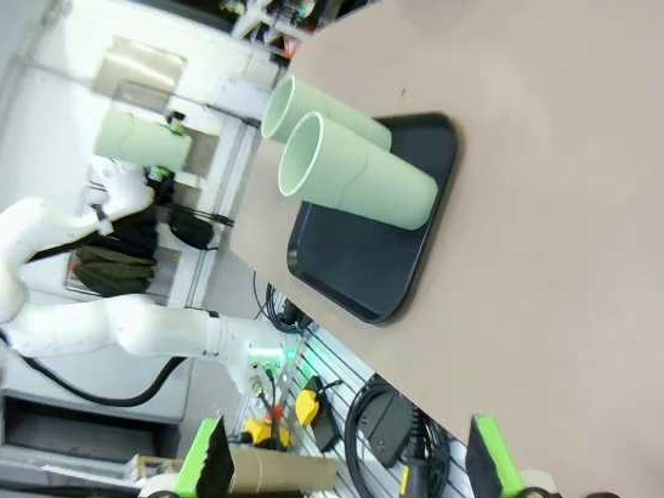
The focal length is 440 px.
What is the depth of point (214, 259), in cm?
428.2
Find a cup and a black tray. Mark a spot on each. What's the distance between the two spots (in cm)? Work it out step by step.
Cup: at (333, 169), depth ~ 39.1 cm
Black tray: at (361, 261), depth ~ 57.4 cm
Offset in the image plane ~ 7.6 cm
Depth offset = 57.4 - 39.1 = 18.3 cm
Straight-line distance = sqrt(offset in the image plane**2 + depth offset**2) = sqrt(7.6**2 + 18.3**2) = 19.8 cm
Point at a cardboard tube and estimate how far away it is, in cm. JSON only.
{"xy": [264, 470], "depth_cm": 69.0}
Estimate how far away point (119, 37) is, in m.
3.299
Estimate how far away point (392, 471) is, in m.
0.650
